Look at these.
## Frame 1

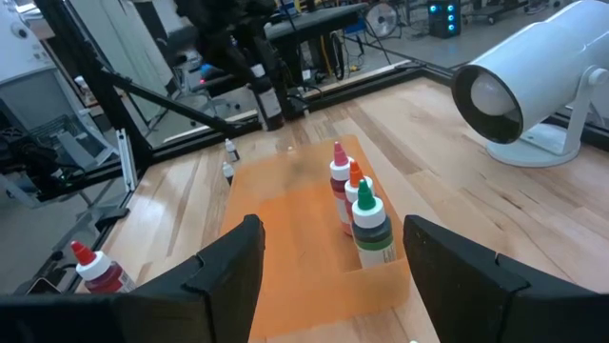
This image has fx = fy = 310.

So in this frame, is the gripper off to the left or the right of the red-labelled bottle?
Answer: right
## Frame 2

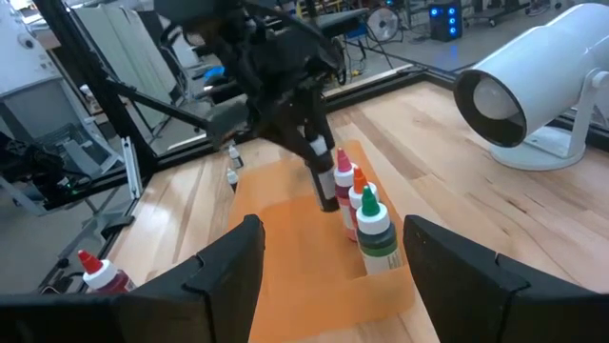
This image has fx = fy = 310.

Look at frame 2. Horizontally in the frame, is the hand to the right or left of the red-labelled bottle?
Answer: right
